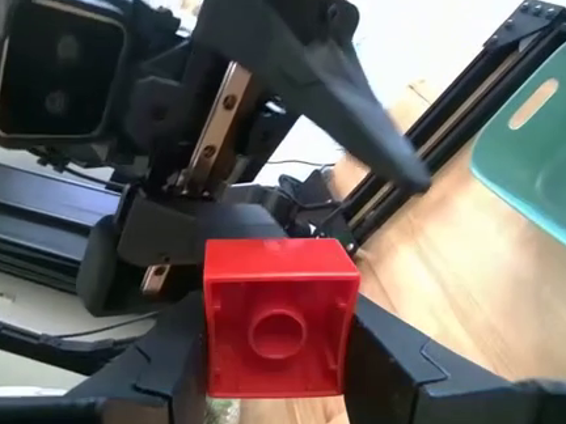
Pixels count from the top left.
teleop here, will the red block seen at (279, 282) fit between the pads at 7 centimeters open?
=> Yes.
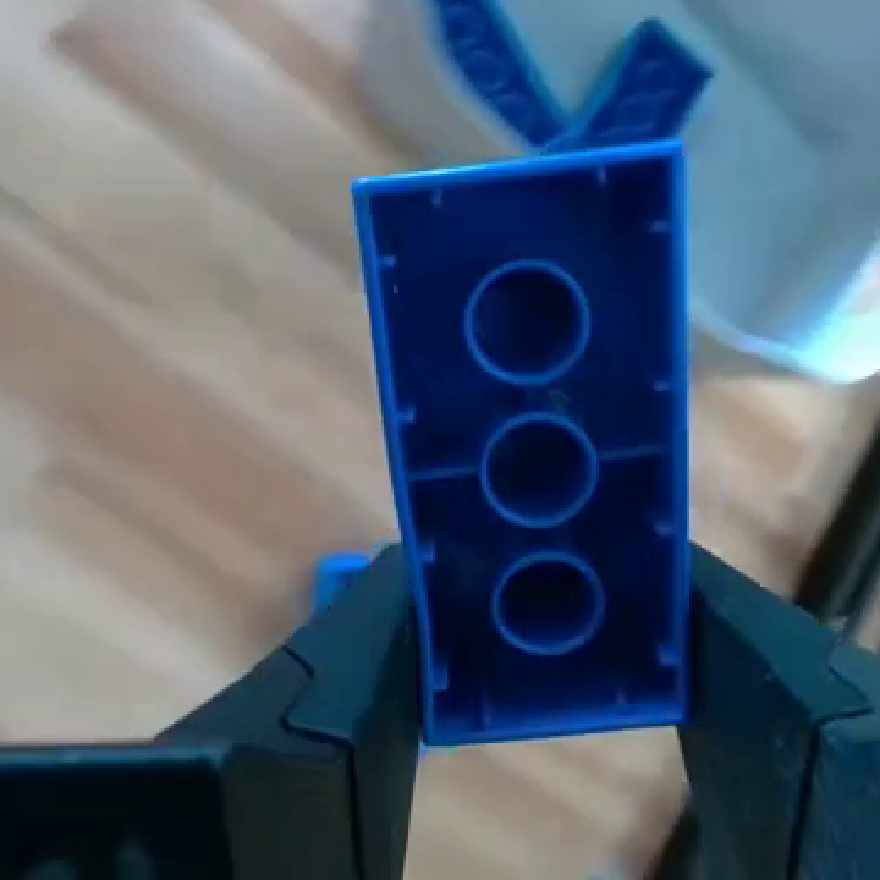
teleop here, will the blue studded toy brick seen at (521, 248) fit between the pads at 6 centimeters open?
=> Yes.
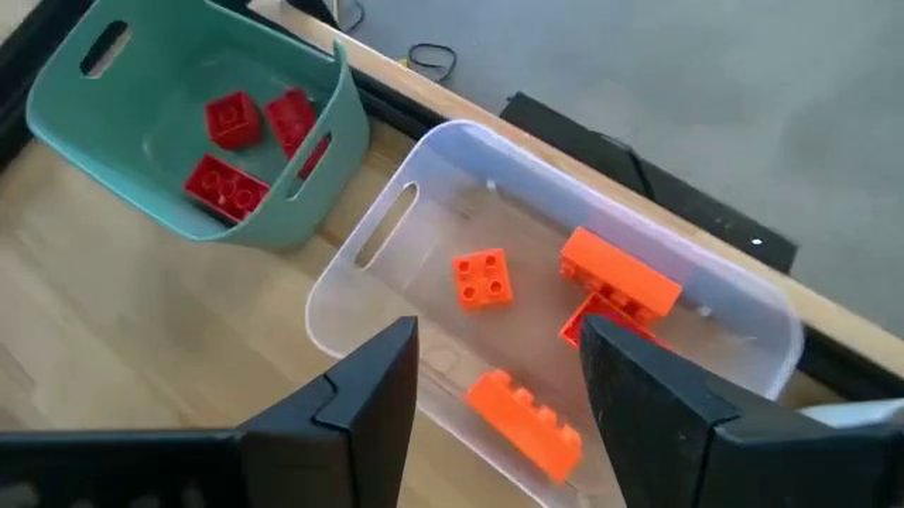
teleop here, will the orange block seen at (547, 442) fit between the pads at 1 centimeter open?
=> No.
